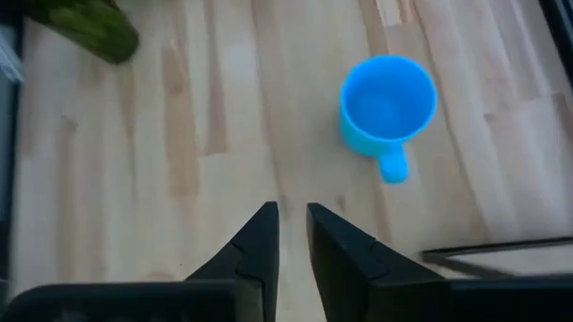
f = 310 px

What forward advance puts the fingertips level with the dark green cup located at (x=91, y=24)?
32.1 centimeters forward.
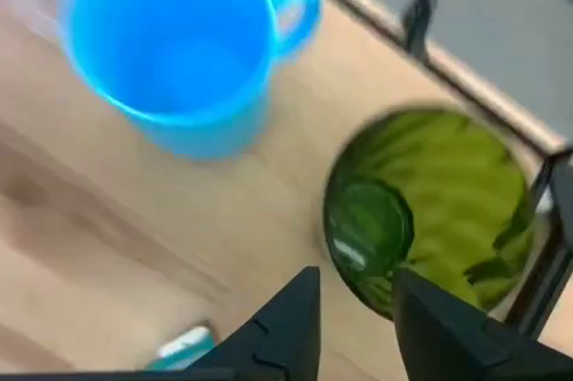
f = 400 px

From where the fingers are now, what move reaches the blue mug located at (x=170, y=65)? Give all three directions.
About 10.4 centimeters to the left, 5.8 centimeters up and 15.6 centimeters forward.
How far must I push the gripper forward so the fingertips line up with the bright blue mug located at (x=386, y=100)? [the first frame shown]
26.2 centimeters from the fingertips.
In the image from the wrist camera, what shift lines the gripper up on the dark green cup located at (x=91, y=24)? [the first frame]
23.4 centimeters to the left and 8.5 centimeters up, roughly.
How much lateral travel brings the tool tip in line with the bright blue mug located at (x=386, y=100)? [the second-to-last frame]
Should be 12.6 centimeters to the right.
